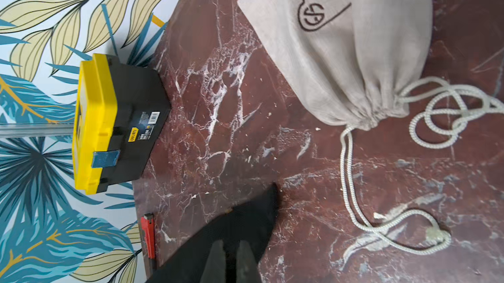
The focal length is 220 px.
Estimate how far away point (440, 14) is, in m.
0.184
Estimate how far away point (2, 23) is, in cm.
47.4
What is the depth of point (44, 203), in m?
0.708
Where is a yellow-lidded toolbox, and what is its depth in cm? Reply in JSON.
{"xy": [123, 106], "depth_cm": 46.9}
